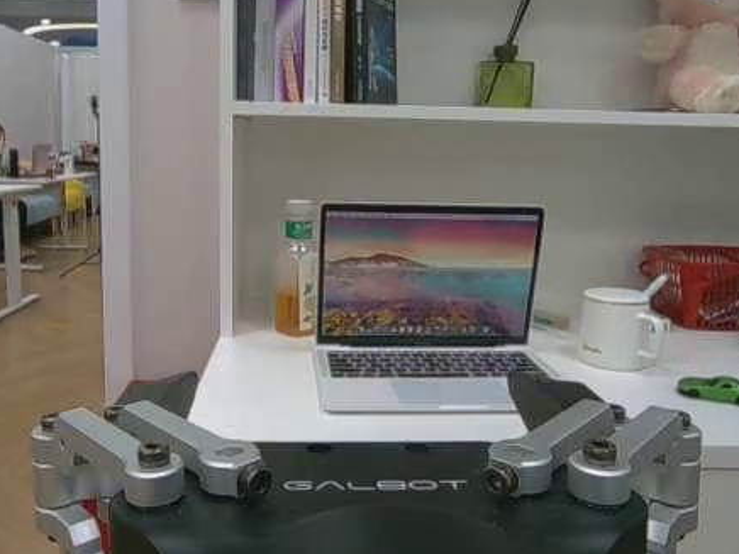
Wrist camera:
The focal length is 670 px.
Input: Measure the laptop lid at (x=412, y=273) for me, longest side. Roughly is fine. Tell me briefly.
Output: Around 28 centimetres long.
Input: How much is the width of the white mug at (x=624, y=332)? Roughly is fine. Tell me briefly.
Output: Roughly 10 centimetres.
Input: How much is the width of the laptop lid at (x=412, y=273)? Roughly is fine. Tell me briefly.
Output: Roughly 19 centimetres.
